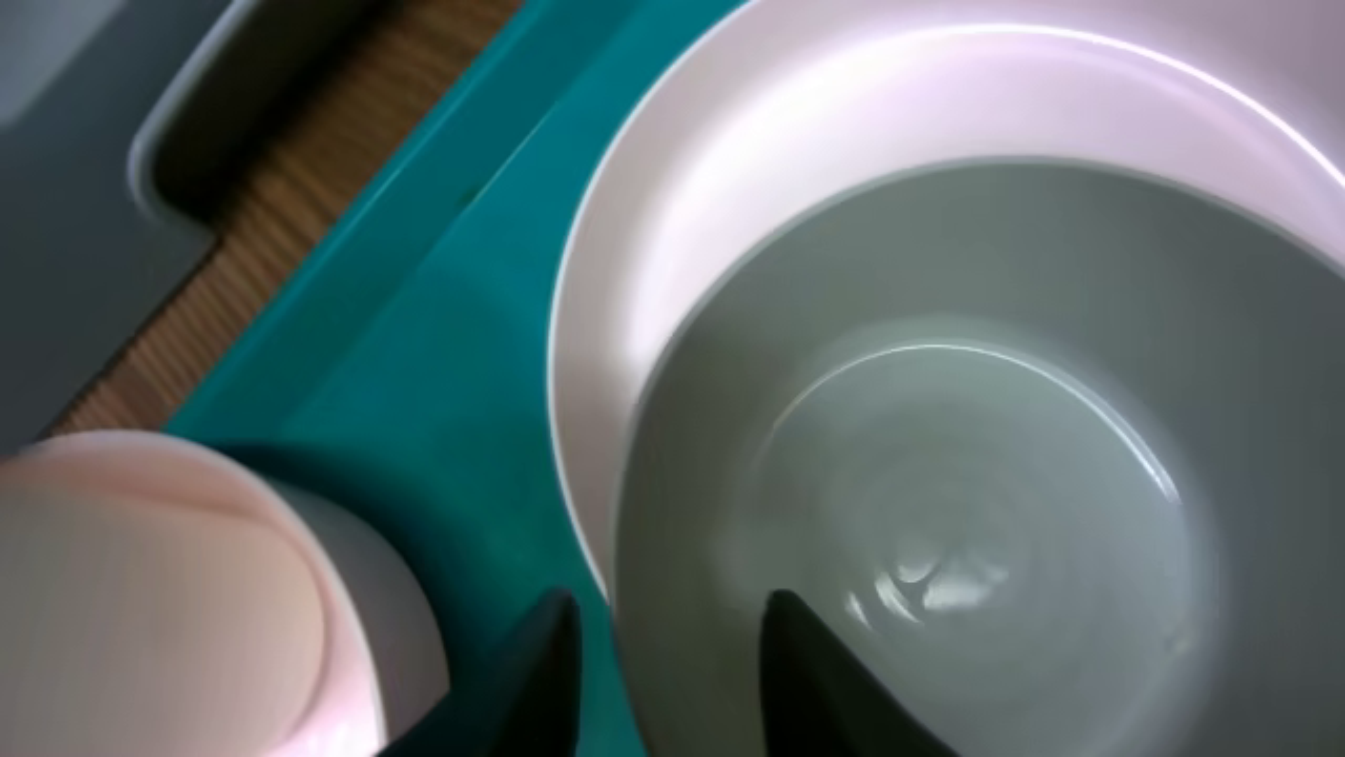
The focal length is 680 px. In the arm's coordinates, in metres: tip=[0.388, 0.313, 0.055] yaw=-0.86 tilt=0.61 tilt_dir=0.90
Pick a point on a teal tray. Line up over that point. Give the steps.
Teal tray: pixel (370, 396)
Spot straight below the gripper: (691, 588)
Gap right in the image ≈ -0.082 m
Gap up in the image ≈ 0.041 m
Image right, in the arm's axes = (cos(yaw), sin(yaw)) = (cos(-0.86), sin(-0.86)) = (0.652, -0.758)
Image up, in the arm's axes = (-sin(yaw), cos(yaw)) = (0.758, 0.652)
Move = gap right × image right + gap up × image up = -0.082 × (0.652, -0.758) + 0.041 × (0.758, 0.652) = (-0.022, 0.089) m
Target = tip + move = (0.388, 0.313) + (-0.022, 0.089) = (0.366, 0.402) m
Length of the move = √((-0.022)² + 0.089²) = 0.092 m
Lined up before moving (within 0.02 m)? 0.092 ≥ 0.02, so no
